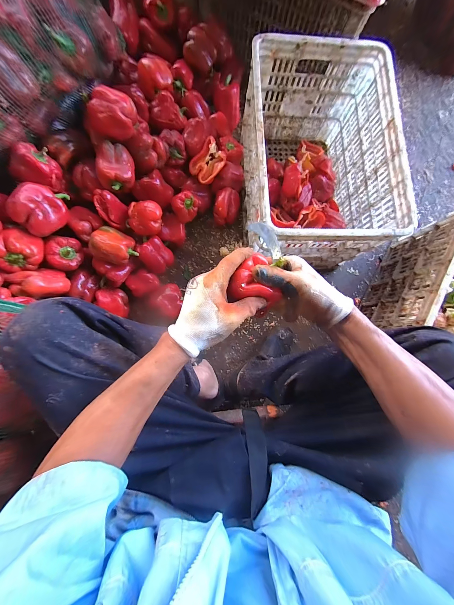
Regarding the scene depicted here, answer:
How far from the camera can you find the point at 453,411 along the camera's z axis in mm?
261

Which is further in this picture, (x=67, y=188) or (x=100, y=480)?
(x=67, y=188)

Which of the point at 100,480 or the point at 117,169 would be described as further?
the point at 117,169

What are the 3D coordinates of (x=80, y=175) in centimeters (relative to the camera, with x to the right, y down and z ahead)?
(-38.8, -33.5, 59.0)

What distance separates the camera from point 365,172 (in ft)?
2.01

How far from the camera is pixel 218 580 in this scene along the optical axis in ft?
0.57

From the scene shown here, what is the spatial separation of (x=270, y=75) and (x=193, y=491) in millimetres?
947

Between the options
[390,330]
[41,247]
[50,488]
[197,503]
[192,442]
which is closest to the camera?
[50,488]

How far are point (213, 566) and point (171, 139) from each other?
81.4cm

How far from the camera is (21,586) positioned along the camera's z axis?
15.5 centimetres

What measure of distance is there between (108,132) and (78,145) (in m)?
0.18

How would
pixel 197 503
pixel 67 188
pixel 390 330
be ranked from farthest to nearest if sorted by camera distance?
pixel 390 330
pixel 67 188
pixel 197 503

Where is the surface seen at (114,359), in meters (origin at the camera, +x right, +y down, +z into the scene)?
(-0.164, 0.083, 0.325)

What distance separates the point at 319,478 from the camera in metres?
0.36

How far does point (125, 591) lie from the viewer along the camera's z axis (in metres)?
0.17

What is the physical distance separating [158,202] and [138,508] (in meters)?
0.65

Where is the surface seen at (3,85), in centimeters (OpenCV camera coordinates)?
(-47.1, -45.7, 47.1)

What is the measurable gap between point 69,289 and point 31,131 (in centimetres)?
39.4

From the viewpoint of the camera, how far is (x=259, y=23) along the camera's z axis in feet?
2.19

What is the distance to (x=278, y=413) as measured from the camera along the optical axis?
0.54 meters

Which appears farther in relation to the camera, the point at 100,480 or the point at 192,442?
the point at 192,442

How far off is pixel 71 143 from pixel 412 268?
0.97m

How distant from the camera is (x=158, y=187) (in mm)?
605
